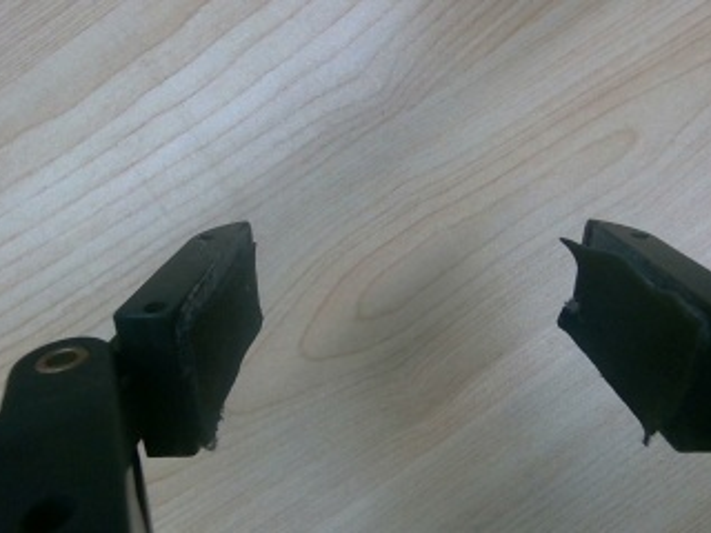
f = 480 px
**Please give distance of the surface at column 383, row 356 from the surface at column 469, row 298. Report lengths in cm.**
About 3.3 cm, straight-line.

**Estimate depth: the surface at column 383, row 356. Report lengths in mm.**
Depth: 151 mm.

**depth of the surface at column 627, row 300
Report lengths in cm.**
8.6 cm.

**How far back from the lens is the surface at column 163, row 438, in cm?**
Around 8.0 cm.

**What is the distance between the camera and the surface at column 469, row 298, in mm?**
It's 150 mm away.

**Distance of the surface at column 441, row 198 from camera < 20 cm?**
Yep

